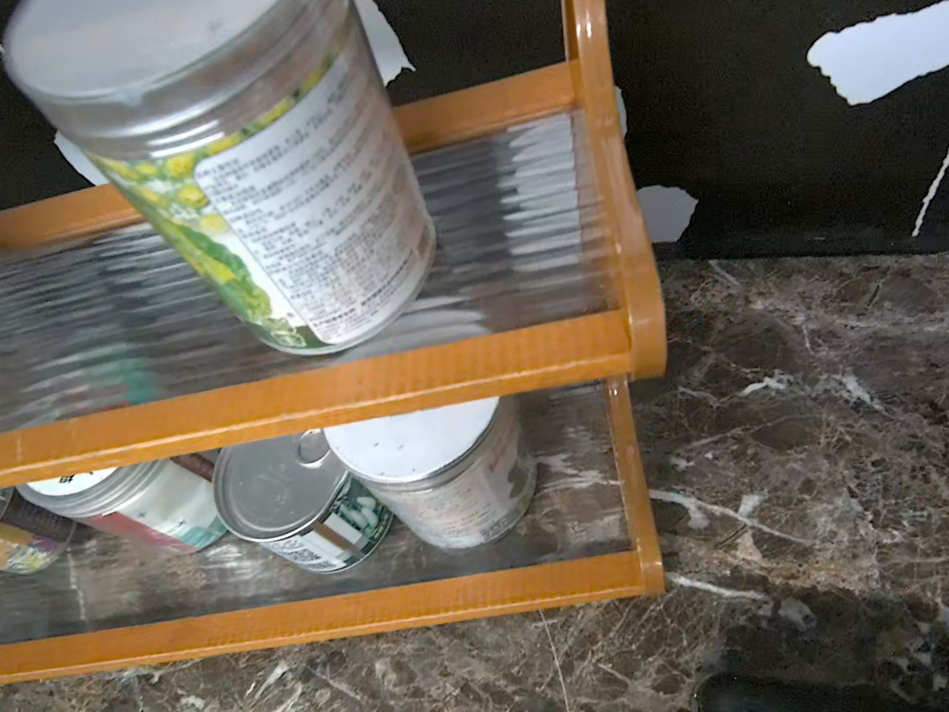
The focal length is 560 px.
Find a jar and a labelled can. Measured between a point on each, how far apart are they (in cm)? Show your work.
Jar: at (182, 44), depth ~ 12.4 cm
Labelled can: at (292, 501), depth ~ 27.3 cm
Gap across the image ~ 11.7 cm
Depth gap = 27.3 - 12.4 = 14.9 cm
Straight-line distance = sqrt(gap across the image**2 + depth gap**2) = sqrt(11.7**2 + 14.9**2) = 18.9 cm
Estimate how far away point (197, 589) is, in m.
0.347
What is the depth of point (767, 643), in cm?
27.9
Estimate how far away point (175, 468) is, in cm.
29.4
